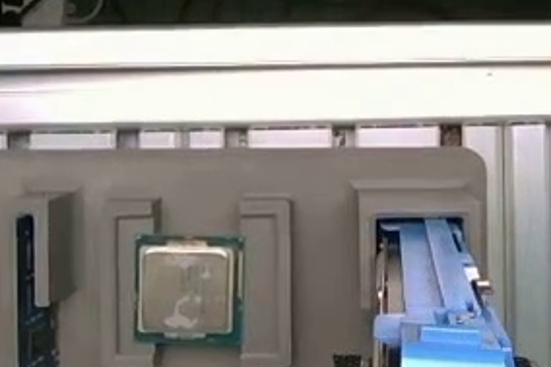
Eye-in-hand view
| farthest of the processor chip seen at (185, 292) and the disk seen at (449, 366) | the processor chip |
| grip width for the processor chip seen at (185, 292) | 36 millimeters |
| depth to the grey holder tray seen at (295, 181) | 279 millimeters |
